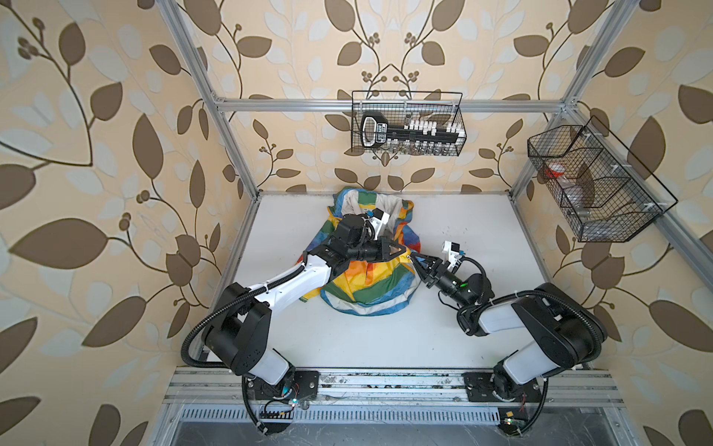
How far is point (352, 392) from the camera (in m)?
0.743
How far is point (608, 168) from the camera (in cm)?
73.8
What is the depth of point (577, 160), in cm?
85.5
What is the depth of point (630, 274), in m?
0.715
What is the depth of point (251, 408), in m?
0.722
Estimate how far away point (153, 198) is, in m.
0.701
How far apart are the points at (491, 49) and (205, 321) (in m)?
0.983
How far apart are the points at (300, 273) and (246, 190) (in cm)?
80.9
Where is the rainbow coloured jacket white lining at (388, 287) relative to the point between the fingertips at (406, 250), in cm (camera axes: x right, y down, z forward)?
-3.9, 13.8, 13.6
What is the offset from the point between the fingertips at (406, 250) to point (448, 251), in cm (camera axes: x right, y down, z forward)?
12.4, 0.4, 0.8
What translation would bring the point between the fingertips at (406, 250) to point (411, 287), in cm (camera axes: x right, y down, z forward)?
3.3, 13.3, 11.4
